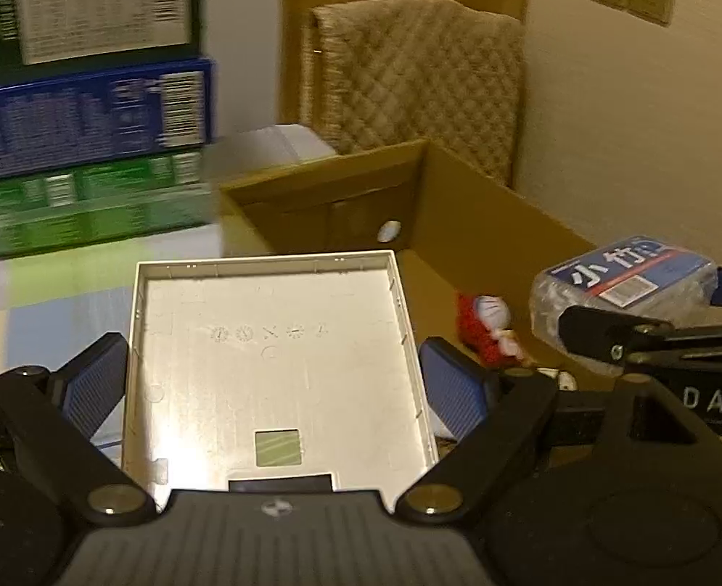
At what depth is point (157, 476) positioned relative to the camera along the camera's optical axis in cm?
13.3

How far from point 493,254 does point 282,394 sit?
1.169 ft

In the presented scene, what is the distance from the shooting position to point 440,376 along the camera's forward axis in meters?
0.132

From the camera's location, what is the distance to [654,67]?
725mm

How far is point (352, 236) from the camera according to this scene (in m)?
0.506

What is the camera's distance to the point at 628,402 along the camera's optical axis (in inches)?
3.41

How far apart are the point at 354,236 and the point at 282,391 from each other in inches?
14.41

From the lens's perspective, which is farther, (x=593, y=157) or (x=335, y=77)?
(x=593, y=157)

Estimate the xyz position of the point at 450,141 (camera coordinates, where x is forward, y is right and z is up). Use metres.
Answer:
(0.879, 0.155, 0.249)

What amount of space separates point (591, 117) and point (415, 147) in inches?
21.79

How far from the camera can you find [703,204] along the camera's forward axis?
73.3 centimetres

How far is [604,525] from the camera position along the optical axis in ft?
0.190

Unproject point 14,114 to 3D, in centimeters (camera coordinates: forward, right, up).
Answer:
(39.0, -30.6, 15.2)

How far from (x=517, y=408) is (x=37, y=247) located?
536mm

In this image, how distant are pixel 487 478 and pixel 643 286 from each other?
166mm

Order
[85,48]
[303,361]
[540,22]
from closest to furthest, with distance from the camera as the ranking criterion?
[303,361], [85,48], [540,22]

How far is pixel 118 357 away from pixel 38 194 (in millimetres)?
419

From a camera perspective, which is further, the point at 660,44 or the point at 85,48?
the point at 660,44

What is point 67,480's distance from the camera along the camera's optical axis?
2.44 inches

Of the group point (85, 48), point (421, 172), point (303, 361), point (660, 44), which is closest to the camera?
point (303, 361)

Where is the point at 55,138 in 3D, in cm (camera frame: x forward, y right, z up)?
(42.5, -27.8, 13.7)

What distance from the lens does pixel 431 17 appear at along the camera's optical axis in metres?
0.743

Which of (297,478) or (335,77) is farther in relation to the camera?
(335,77)
